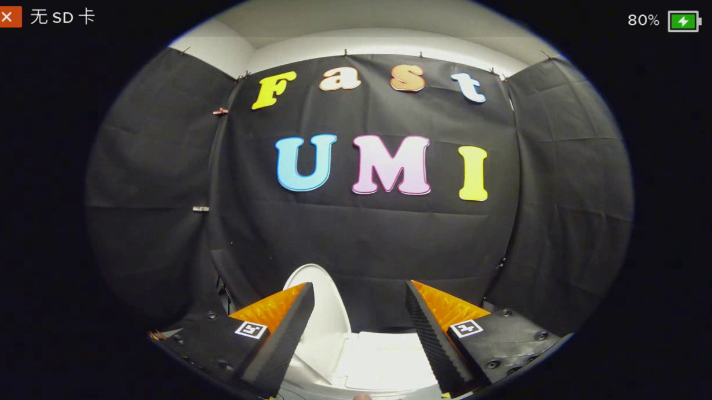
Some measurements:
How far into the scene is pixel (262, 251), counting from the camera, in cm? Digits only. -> 98.3
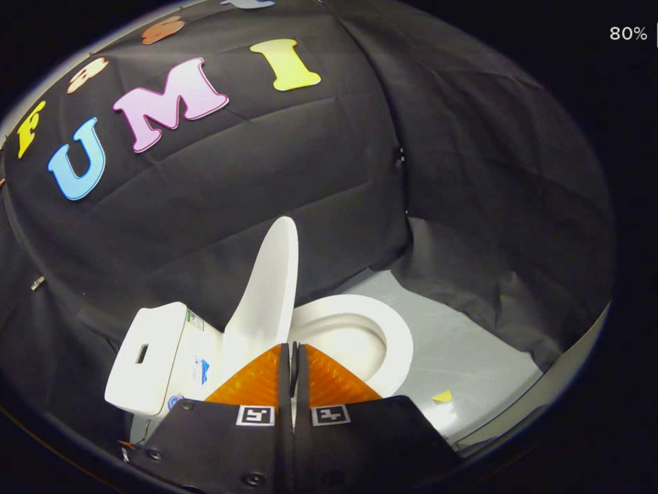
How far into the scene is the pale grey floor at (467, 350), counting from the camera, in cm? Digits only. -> 68.2
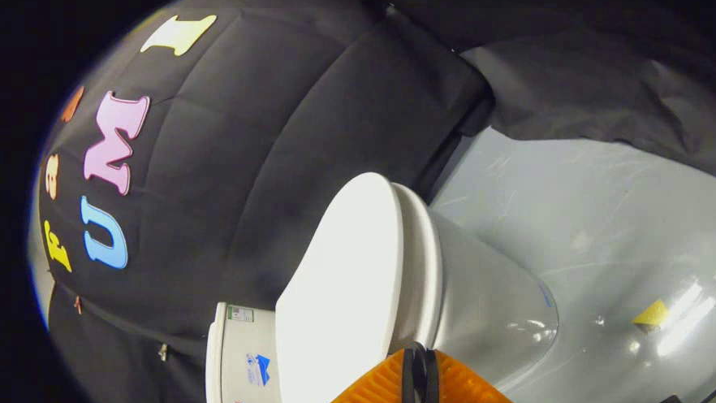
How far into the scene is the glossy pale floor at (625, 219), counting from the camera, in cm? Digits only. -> 31.0
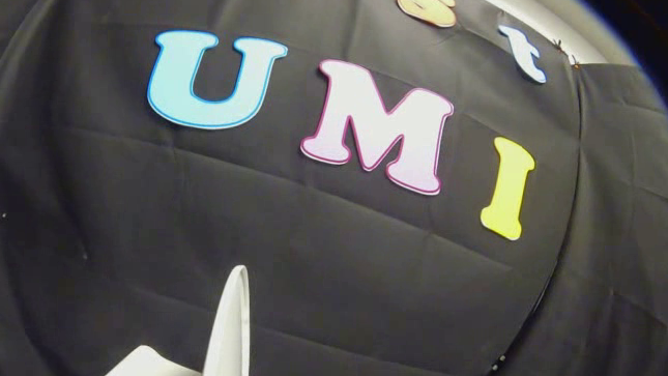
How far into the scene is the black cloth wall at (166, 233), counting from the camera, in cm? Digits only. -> 74.5
